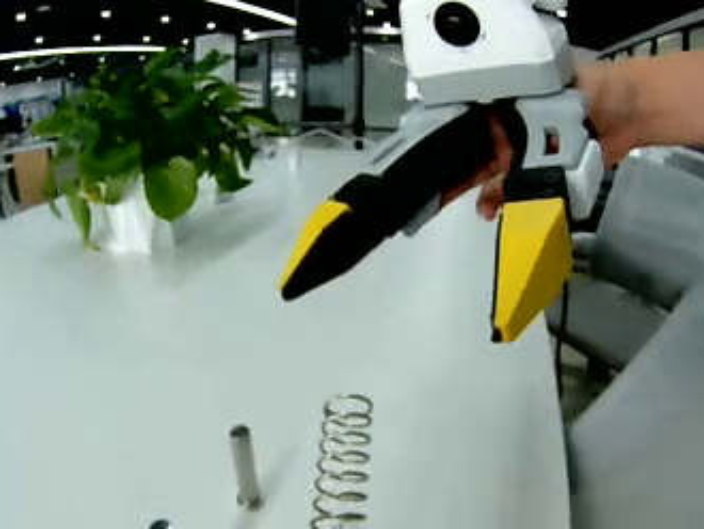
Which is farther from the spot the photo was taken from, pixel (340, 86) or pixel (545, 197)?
Pixel (340, 86)
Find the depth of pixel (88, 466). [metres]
0.249 meters
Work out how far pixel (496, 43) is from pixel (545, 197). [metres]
0.079 meters
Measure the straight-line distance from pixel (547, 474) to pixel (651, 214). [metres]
1.496 meters
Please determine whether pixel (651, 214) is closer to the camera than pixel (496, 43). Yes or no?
No
